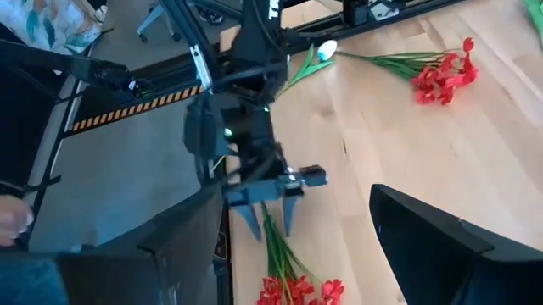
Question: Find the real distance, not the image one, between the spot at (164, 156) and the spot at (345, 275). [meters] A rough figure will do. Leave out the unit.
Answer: 1.68

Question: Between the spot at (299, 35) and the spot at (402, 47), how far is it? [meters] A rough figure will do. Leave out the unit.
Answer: 0.23

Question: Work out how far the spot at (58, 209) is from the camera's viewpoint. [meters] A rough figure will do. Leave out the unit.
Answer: 1.94

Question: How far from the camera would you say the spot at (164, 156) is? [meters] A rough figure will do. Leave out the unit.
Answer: 1.86

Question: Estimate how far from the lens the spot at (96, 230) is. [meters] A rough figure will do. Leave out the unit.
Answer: 1.73

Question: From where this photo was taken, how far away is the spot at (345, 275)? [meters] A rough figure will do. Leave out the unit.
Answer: 0.41

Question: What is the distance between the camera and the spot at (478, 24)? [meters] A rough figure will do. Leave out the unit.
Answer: 0.57

